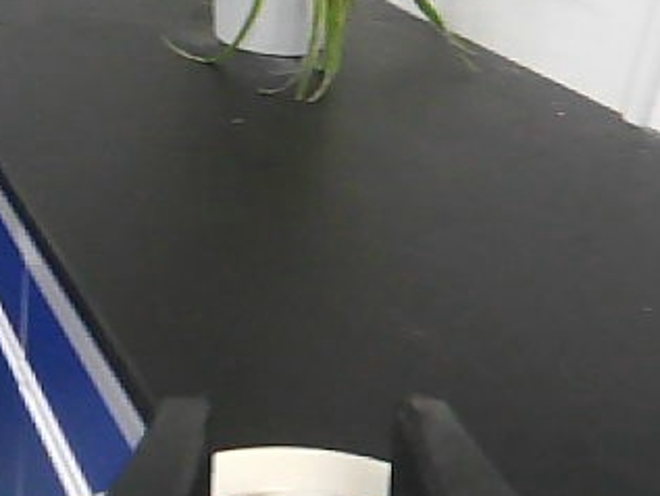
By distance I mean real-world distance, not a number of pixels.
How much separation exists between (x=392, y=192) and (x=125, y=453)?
0.355m

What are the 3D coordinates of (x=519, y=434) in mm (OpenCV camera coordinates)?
(114, 113, 627)

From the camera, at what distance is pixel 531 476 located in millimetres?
591

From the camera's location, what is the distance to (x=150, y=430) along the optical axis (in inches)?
4.40

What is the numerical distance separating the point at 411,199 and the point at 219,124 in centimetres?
22.4

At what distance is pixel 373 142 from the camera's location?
1.038 m

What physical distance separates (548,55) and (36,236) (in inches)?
31.56

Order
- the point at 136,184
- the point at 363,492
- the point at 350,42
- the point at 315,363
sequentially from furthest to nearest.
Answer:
1. the point at 350,42
2. the point at 136,184
3. the point at 315,363
4. the point at 363,492

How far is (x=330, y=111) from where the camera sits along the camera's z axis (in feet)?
3.610

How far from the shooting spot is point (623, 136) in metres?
1.170

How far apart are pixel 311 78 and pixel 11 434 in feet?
1.701

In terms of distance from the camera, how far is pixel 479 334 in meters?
0.727

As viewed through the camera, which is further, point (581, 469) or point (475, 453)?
point (581, 469)

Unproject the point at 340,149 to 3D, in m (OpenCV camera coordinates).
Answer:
(0.010, -0.097, 1.007)

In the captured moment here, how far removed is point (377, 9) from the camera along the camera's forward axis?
1541 millimetres

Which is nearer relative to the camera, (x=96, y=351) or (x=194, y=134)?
(x=96, y=351)

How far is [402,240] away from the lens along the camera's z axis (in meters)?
0.844

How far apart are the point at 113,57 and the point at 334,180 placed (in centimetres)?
37.4

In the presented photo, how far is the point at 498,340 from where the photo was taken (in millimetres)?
725

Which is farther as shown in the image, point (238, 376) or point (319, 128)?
point (319, 128)

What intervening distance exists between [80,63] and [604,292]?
0.631 meters

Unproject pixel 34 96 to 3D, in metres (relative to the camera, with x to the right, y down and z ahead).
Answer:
(-0.297, -0.151, 1.017)

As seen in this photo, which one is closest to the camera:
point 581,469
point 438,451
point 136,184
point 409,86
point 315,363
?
point 438,451
